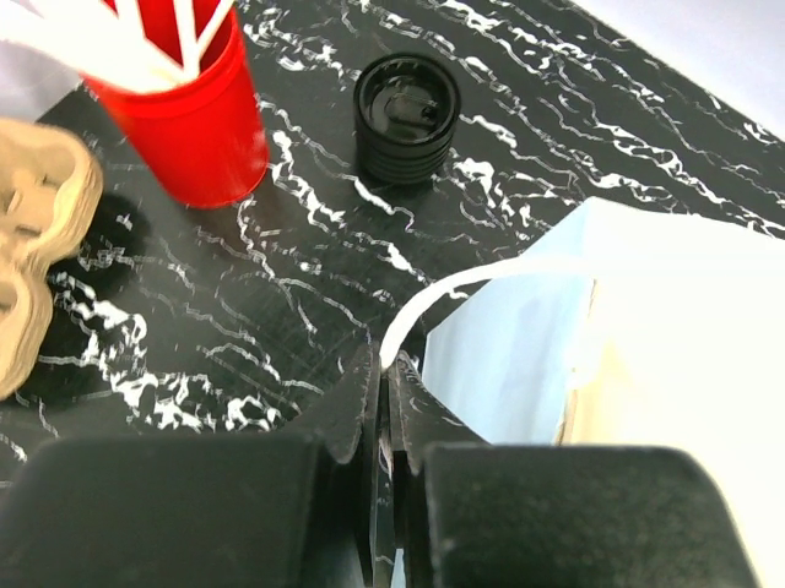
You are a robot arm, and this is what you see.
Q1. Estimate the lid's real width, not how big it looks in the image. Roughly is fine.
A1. 9 centimeters

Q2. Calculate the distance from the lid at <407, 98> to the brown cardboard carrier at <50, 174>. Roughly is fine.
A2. 30 centimeters

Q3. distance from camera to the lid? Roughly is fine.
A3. 41 centimeters

